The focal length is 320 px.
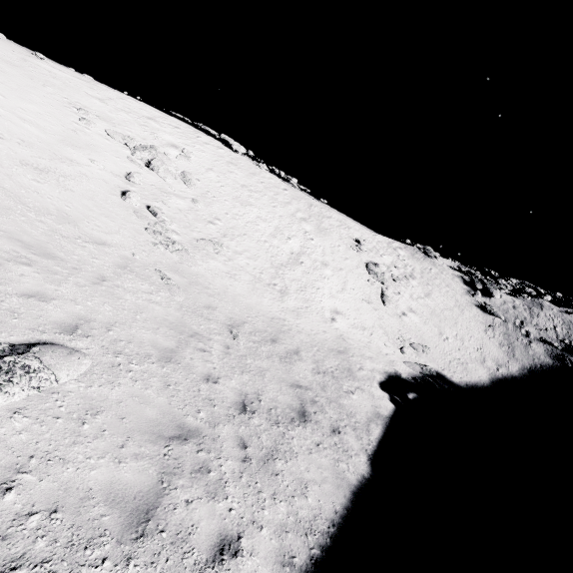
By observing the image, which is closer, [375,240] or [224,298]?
[224,298]

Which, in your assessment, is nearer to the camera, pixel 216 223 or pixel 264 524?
pixel 264 524

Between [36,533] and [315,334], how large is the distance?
44.8 feet

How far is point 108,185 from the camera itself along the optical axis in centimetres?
1447

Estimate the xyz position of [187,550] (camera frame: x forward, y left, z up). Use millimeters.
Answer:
(3745, 1196, -3174)

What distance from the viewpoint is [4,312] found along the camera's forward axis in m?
5.66

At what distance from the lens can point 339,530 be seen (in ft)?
18.4

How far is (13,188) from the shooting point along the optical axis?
9519 millimetres

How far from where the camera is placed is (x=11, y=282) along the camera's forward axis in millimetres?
6490

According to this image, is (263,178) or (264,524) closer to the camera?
(264,524)

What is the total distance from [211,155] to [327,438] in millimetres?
24591

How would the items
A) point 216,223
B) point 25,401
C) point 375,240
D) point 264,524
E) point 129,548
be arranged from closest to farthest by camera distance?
1. point 129,548
2. point 25,401
3. point 264,524
4. point 216,223
5. point 375,240

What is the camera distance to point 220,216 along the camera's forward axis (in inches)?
815

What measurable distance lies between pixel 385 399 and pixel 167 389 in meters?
10.6

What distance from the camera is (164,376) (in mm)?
6910

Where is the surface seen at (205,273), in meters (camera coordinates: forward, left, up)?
(14.12, 3.61, 0.59)

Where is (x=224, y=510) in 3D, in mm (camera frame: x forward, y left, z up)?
(4609, 921, -3300)

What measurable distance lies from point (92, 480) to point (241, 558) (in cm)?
215

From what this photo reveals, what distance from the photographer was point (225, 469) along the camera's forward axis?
543 cm

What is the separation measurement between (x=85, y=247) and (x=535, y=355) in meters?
32.5

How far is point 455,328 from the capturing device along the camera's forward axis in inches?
1062

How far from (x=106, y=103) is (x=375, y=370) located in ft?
77.8

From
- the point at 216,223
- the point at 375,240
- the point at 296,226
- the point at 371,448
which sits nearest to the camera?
the point at 371,448
